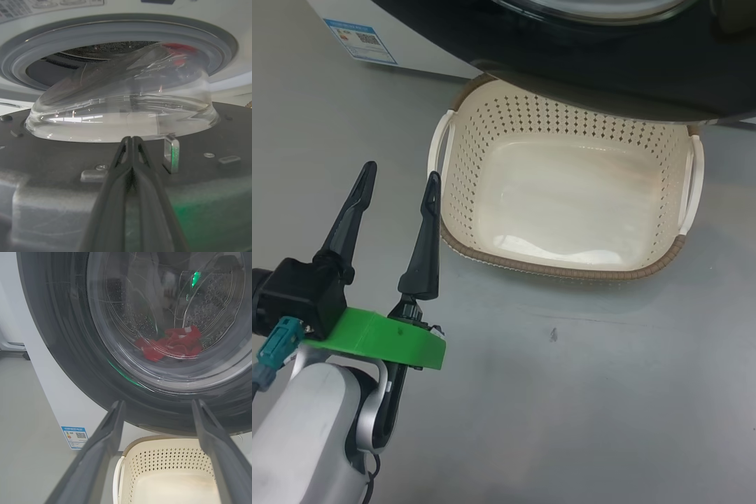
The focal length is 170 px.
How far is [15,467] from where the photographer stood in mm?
461

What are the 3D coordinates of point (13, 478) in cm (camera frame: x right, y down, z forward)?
(-27.2, 24.5, 44.0)

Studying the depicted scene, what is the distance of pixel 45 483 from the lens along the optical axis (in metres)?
0.438

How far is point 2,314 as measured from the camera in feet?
3.230

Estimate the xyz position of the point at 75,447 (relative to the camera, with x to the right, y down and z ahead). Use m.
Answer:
(-0.144, 0.199, 0.510)

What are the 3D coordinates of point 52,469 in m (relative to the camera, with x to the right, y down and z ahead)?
(-0.191, 0.239, 0.465)

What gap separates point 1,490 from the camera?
16.46 inches

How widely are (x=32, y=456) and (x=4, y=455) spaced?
69 mm

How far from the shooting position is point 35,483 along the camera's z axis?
43.6cm

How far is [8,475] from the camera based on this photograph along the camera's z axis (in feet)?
1.459

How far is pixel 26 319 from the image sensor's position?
1.084 ft

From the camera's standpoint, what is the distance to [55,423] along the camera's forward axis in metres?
0.573

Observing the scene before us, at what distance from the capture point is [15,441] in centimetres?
51.4
